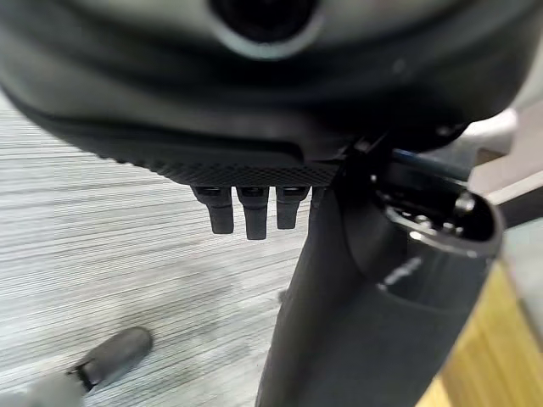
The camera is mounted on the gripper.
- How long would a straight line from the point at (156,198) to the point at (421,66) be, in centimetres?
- The point at (421,66) lies at a distance from the point at (156,198) of about 58.3 cm.
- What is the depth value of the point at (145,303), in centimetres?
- The distance from the camera to the point at (145,303) is 48.7 cm.
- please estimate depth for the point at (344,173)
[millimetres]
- The distance from the camera to the point at (344,173) is 68 mm.
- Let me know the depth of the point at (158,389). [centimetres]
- From where the picture was taken, the point at (158,389) is about 45.7 cm away.
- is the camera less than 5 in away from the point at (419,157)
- yes
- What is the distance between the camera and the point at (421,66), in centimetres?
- Looking through the camera, the point at (421,66) is about 4.5 cm away.
